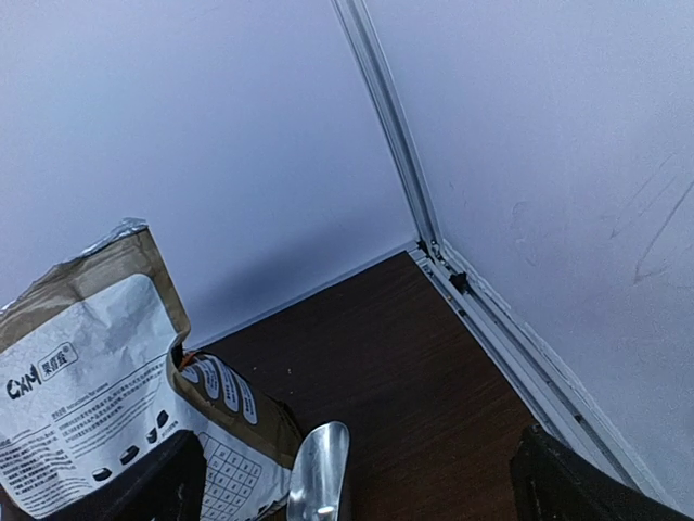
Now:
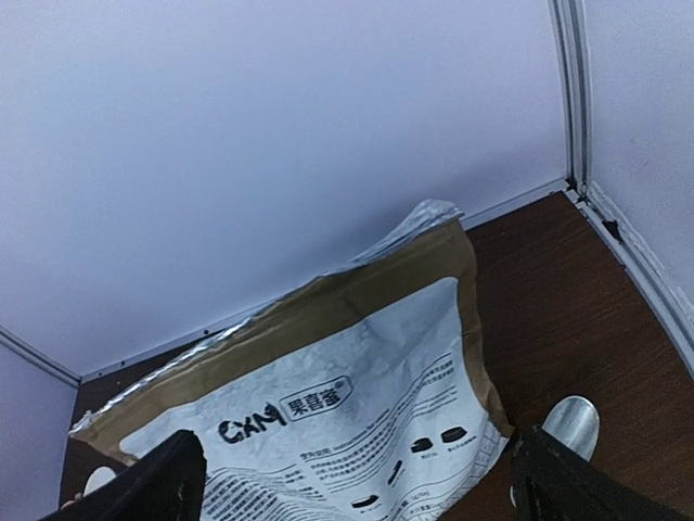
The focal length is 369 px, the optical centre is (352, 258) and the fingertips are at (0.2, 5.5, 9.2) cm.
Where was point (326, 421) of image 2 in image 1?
[60, 381]
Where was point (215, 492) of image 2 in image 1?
[9, 453]
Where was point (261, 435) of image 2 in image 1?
[30, 394]
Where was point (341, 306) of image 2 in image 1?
[68, 289]
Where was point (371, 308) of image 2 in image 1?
[87, 293]
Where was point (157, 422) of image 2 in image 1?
out of view
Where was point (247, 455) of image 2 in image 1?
[22, 412]
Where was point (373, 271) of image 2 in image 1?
[86, 265]
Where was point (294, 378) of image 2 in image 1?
[45, 344]
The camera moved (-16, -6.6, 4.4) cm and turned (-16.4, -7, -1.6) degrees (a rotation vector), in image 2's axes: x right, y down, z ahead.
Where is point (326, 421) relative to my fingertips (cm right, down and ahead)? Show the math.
Match in image 1: (60, 381)
Lens distortion: too large to triangulate
Depth by eye ≈ 17.8 cm
Right of the camera ≈ -1.3 cm
Down from the camera ≈ 8.5 cm
Offset = (right, down, depth) - fingertips = (-1.3, 8.5, 17.8) - (0.2, 5.5, 9.2) = (-1.5, 3.0, 8.6) cm
Between the fingers? no
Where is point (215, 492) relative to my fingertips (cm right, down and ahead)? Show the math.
Match in image 1: (9, 453)
Lens distortion: too large to triangulate
Depth by eye ≈ 19.3 cm
Right of the camera ≈ -8.8 cm
Down from the camera ≈ 15.1 cm
Offset = (right, down, depth) - fingertips = (-8.8, 15.1, 19.3) - (0.2, 5.5, 9.2) = (-9.0, 9.6, 10.1) cm
Between the fingers? no
